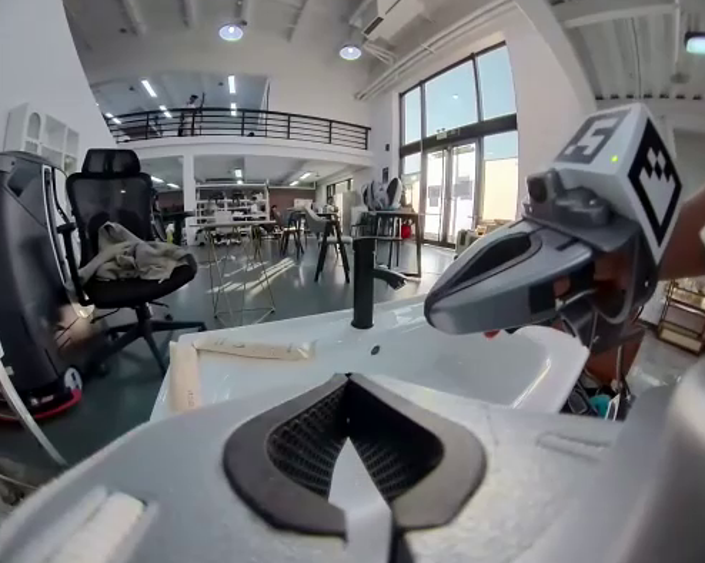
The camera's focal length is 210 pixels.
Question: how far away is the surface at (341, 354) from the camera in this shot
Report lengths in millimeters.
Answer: 374 mm

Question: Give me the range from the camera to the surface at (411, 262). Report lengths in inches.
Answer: 121.1 in

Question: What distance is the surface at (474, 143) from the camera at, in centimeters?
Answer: 364.3 cm

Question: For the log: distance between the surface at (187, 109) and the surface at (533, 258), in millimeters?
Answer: 7367 mm

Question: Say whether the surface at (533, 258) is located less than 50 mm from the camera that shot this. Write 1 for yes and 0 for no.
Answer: 0

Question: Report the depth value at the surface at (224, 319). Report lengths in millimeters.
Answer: 1400 mm

